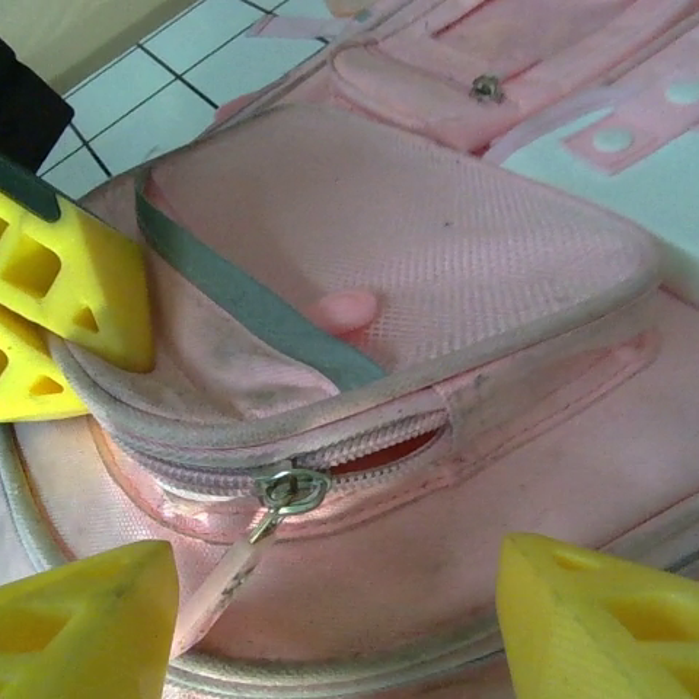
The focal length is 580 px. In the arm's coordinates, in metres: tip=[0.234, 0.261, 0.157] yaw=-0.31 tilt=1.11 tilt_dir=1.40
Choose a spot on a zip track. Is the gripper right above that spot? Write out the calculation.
Zip track: at (335, 455)
Going straight down, the gripper lands at: (375, 609)
Gap right in the picture ≈ 0.001 m
Gap up in the picture ≈ 0.020 m
Picture right, in the arm's axes = (cos(yaw), sin(yaw)) = (cos(-0.31), sin(-0.31)) = (0.952, -0.305)
Picture up, in the arm's axes = (-sin(yaw), cos(yaw)) = (0.305, 0.952)
Move = gap right × picture right + gap up × picture up = 0.001 × (0.952, -0.305) + 0.020 × (0.305, 0.952) = (0.007, 0.019) m
Goal = tip + move = (0.234, 0.261) + (0.007, 0.019) = (0.241, 0.280) m
Distance to move = √(0.007² + 0.019²) = 0.02025 m
Lined up (within 0.02 m)? 0.02025 ≥ 0.02, so no
